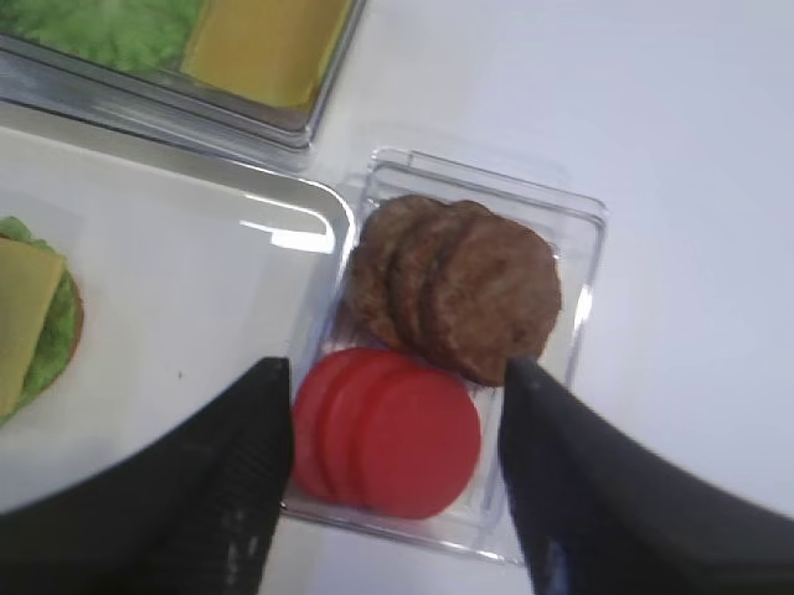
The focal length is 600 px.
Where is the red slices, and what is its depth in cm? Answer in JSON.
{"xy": [391, 435], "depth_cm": 30.8}
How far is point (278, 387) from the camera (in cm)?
10.7
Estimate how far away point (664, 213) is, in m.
0.39
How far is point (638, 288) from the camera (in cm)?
38.0
